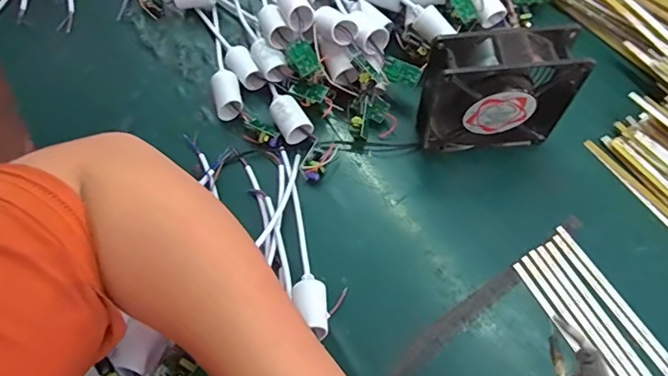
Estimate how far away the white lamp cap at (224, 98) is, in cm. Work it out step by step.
Opposite edges: (221, 69), (230, 121)
Physical span ≈ 5.3 cm
Apparent span = √((230 − 221)² + (121 − 69)²) = 53 px
Focal length ≈ 470 px
Distance = focal length × physical span ÷ apparent span = 470 × 5.3 ÷ 53 = 47.0 cm
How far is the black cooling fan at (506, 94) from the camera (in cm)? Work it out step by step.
Opposite edges: (420, 79), (595, 66)
Physical span ≈ 15.3 cm
Apparent span = √((595 − 420)² + (79 − 66)²) = 175 px
Distance = focal length × physical span ÷ apparent span = 470 × 15.3 ÷ 175 = 41.1 cm
